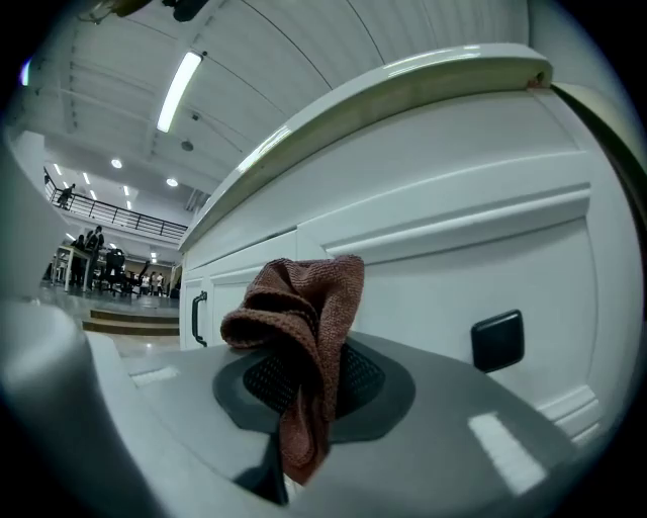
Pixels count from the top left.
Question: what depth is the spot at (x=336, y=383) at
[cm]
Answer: 7.5cm

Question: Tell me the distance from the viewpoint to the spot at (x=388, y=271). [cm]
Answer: 10.1cm

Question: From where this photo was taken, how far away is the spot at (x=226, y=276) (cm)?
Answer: 23.6cm

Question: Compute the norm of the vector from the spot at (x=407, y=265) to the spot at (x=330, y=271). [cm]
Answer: 5.5cm

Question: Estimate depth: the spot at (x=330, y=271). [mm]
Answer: 82mm

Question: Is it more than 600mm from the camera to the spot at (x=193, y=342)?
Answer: no

